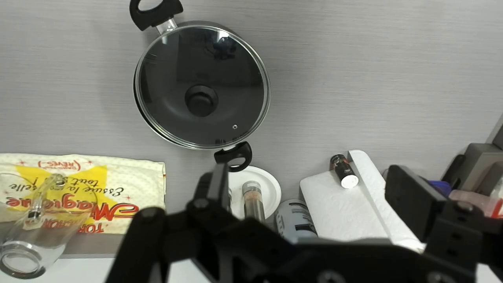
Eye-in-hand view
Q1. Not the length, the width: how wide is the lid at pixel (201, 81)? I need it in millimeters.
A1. 240 mm.

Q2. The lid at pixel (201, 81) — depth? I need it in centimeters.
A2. 53.0 cm.

